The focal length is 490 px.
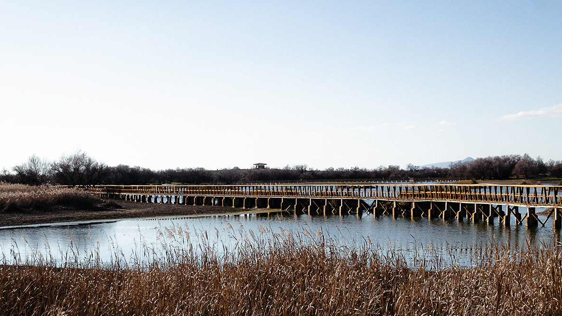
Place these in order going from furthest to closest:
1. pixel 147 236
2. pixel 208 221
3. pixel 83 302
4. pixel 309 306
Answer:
pixel 208 221 > pixel 147 236 > pixel 83 302 > pixel 309 306

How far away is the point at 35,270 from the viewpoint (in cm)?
817

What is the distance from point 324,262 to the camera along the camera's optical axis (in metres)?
8.15

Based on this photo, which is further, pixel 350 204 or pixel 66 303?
pixel 350 204

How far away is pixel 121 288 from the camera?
7.64m

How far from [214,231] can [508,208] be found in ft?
69.5

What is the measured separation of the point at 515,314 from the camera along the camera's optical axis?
5.53 m

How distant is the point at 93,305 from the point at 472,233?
26.9 m

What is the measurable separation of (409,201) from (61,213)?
2908cm

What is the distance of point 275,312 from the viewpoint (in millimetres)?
6013

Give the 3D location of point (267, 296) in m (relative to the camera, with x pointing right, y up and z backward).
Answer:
(-0.19, -1.99, -6.87)

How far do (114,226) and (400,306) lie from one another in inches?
1219

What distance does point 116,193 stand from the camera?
62.3 meters

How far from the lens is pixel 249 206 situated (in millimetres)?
56694

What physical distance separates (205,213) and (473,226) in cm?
2270

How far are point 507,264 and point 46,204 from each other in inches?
1606

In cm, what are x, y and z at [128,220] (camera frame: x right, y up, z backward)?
(-1194, -496, -3809)

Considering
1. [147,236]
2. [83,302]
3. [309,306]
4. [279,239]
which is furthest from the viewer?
[147,236]

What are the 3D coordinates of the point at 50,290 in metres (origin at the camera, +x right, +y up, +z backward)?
(-3.58, -2.07, -7.50)

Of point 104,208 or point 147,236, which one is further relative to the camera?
point 104,208

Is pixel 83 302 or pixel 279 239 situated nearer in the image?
pixel 83 302

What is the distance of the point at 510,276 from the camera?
279 inches

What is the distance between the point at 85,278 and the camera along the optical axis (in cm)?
778
